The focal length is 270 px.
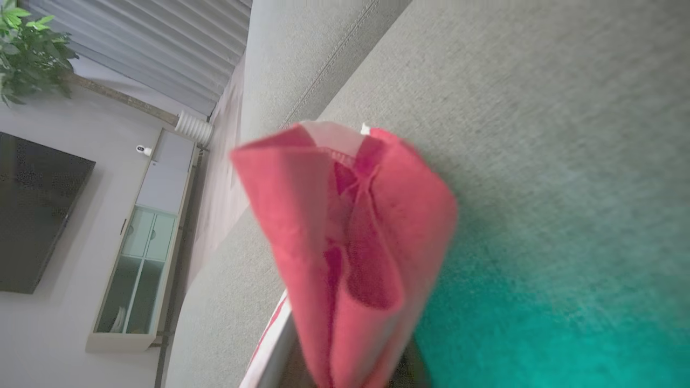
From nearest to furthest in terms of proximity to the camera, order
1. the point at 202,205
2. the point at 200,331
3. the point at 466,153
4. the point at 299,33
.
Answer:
the point at 466,153 < the point at 200,331 < the point at 299,33 < the point at 202,205

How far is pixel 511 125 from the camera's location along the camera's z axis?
9.4 centimetres

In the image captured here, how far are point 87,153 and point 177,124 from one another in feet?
2.947

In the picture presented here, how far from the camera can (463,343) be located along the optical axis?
0.086 metres

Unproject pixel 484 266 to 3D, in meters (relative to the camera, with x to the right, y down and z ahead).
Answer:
(0.046, 0.017, 0.088)

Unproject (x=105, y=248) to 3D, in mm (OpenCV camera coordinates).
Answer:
(-1888, 260, 2034)

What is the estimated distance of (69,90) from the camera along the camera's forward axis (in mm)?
2480

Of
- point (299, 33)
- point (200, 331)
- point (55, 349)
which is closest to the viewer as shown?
point (200, 331)

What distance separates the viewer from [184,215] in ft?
7.883

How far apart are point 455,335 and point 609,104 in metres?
0.084

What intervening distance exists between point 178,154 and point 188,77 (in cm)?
135.0

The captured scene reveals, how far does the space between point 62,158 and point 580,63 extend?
320.0 centimetres

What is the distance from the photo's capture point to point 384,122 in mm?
154

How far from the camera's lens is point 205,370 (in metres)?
0.266

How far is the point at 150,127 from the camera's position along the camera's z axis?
292.3cm

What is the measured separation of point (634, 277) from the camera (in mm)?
60

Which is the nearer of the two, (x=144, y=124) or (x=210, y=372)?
(x=210, y=372)

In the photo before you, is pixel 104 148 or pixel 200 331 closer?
pixel 200 331

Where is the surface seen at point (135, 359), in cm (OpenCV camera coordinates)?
(-146.2, 100.6, 178.4)

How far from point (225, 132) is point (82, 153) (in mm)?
1250

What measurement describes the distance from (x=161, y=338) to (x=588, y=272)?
2512 mm

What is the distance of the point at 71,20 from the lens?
8.418 feet
